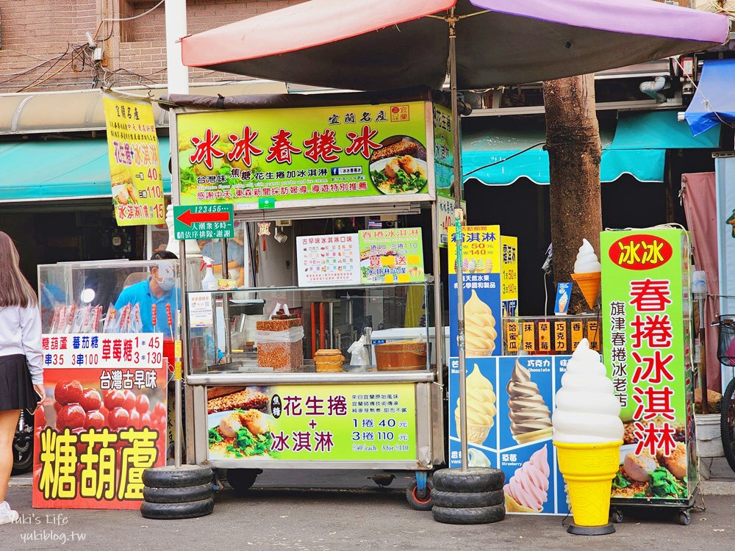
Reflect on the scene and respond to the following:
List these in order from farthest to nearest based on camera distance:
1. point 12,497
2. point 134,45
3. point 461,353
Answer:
point 134,45
point 12,497
point 461,353

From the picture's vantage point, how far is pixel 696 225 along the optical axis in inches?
339

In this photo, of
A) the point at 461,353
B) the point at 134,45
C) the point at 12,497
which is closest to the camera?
the point at 461,353

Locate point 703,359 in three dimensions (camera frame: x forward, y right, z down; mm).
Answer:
(8266, 3047, 764)

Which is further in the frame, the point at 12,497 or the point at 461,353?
the point at 12,497

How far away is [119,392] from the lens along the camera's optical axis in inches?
253

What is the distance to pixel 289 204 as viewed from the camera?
629 cm

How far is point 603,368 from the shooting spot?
17.1 ft

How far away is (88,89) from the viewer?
1143 centimetres

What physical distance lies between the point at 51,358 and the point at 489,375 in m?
3.12

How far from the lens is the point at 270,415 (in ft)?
20.5

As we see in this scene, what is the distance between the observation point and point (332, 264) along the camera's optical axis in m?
6.23

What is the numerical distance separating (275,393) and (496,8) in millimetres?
2951

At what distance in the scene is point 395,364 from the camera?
6145 millimetres

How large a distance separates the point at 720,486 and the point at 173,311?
4199 millimetres

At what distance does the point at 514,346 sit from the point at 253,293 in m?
1.87

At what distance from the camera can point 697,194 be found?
8.57m

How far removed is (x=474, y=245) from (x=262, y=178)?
5.15 ft

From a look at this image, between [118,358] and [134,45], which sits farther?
[134,45]

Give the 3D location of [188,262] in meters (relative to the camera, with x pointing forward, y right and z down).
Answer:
(6.59, -1.30, -0.09)

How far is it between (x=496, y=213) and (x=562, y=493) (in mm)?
5750

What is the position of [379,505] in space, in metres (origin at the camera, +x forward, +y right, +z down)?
(6.35, 0.08, 1.61)
